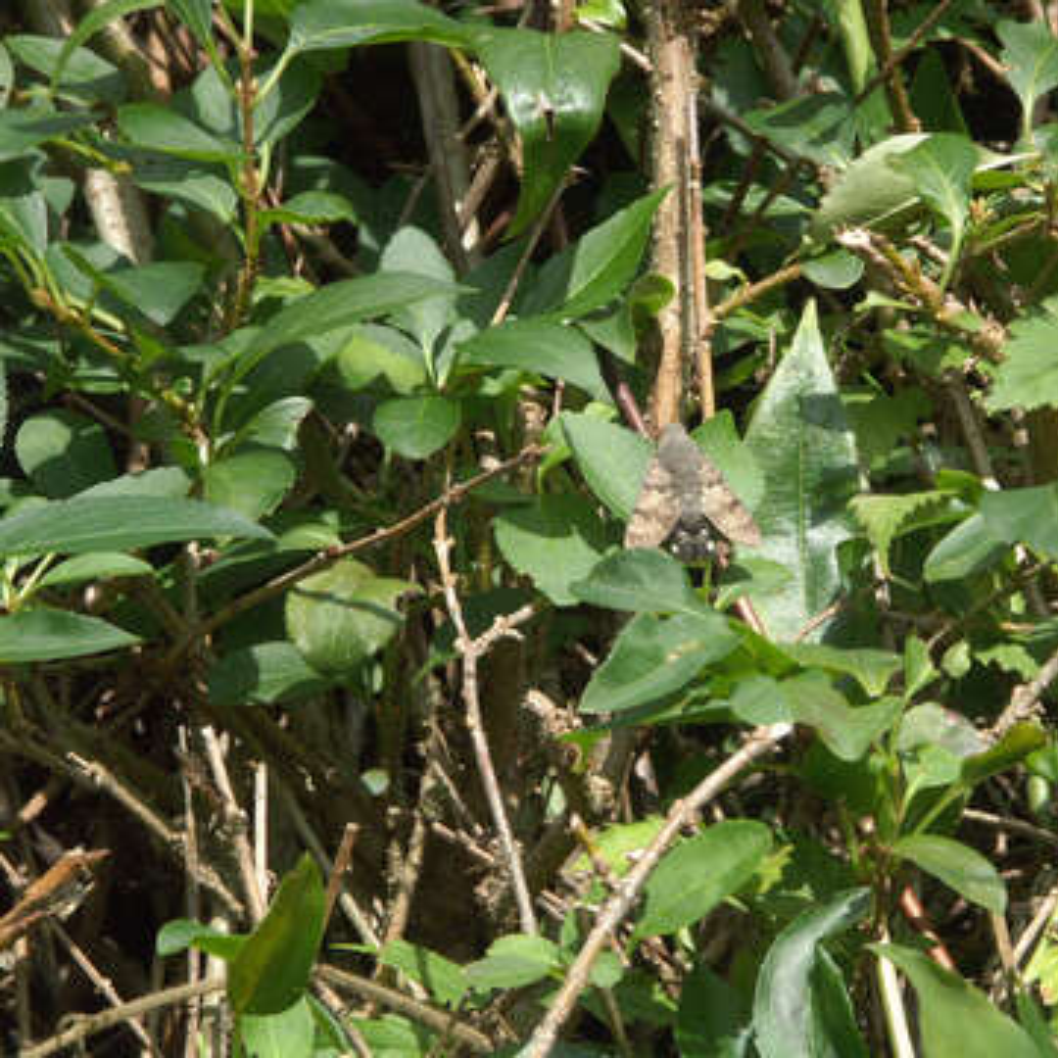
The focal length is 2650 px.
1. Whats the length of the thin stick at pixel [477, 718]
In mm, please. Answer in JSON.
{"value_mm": 91}
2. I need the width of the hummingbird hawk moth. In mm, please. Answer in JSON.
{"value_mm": 24}
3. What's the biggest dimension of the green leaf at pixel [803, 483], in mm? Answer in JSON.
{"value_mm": 69}
